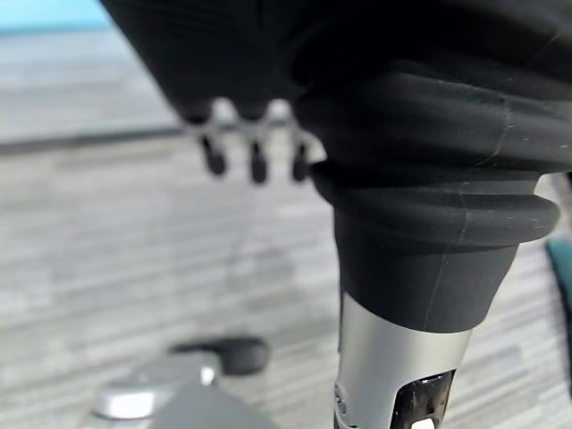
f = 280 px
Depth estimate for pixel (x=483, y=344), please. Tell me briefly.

The z-distance from the camera to pixel (x=483, y=344) is 25.0 inches.

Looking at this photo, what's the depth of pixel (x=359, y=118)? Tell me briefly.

The depth of pixel (x=359, y=118) is 2.7 inches.

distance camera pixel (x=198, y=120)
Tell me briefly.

In camera coordinates, pixel (x=198, y=120) has a depth of 7.0 inches.

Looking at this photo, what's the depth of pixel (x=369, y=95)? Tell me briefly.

Looking through the camera, pixel (x=369, y=95) is about 2.6 inches away.

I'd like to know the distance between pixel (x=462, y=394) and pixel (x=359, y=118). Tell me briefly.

Taking depth into account, pixel (x=462, y=394) and pixel (x=359, y=118) are 29.0 inches apart.

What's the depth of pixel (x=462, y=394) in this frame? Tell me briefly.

The z-distance from the camera to pixel (x=462, y=394) is 23.5 inches.

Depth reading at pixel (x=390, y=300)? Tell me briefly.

The distance from the camera to pixel (x=390, y=300) is 3.7 inches.

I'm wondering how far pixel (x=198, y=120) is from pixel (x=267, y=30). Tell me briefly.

Taking depth into account, pixel (x=267, y=30) and pixel (x=198, y=120) are 4.6 inches apart.

